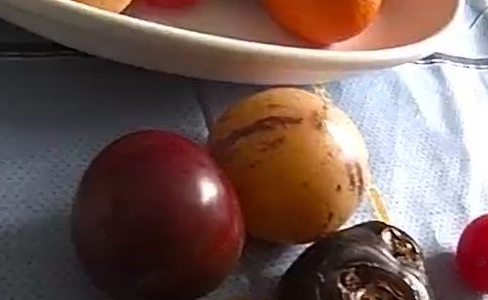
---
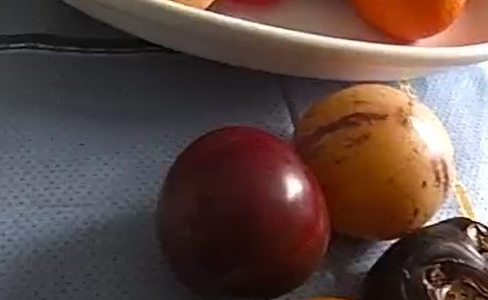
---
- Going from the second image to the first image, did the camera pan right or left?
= right
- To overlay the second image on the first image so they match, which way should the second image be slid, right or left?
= left
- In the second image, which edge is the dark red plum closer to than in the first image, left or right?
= right
